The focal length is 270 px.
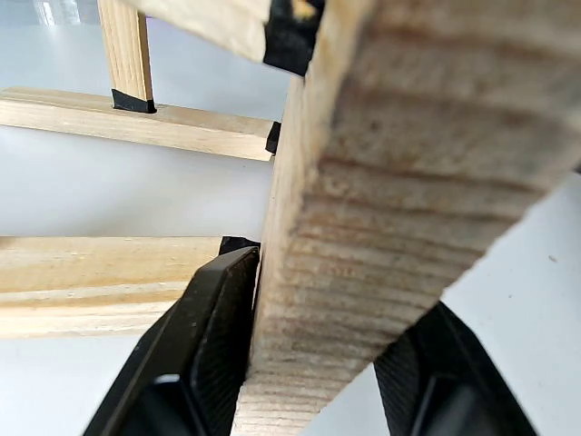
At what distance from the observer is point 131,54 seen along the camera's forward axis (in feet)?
0.651

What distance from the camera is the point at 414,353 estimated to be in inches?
2.24

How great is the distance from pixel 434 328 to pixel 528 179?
0.120ft

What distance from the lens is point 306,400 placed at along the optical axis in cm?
7.5

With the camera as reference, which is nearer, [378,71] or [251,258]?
[378,71]

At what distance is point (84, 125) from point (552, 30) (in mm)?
313

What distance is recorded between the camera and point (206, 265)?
0.073m

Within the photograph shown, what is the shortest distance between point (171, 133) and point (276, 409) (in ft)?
0.798

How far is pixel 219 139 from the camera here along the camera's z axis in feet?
0.789

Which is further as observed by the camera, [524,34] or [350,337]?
[350,337]

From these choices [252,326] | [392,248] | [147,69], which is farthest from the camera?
[147,69]

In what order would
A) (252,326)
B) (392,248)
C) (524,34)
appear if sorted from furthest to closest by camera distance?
(252,326)
(392,248)
(524,34)

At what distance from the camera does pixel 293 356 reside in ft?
0.206

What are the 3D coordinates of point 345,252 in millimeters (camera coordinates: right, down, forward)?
(8, 3, 49)

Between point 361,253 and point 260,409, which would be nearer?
point 361,253

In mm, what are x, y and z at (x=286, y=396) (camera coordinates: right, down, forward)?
(-3, 43, 74)

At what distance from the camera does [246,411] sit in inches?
3.13

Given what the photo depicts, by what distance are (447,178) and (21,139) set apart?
326 mm

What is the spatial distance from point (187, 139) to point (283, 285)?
0.781ft

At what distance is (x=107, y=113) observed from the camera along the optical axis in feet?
0.775

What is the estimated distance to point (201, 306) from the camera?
61 mm

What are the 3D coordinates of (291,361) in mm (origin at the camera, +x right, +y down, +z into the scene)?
(-2, 29, 64)
